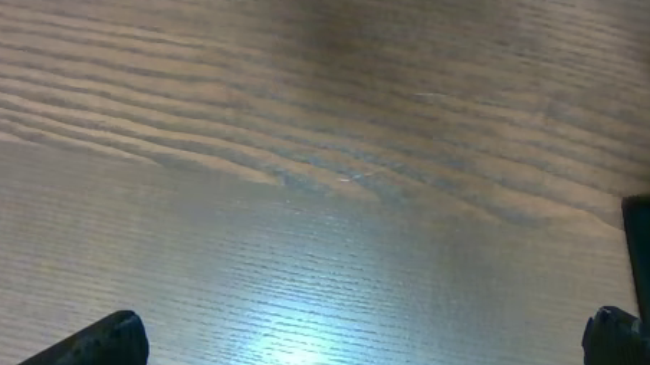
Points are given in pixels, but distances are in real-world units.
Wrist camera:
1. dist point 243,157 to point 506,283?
17.8 cm.
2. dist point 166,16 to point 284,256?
16.4 cm.
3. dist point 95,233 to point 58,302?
4.7 cm.
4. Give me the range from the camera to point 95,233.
29.6 cm.
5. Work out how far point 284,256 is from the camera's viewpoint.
28.8 cm.
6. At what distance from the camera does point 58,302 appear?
29.8 cm.
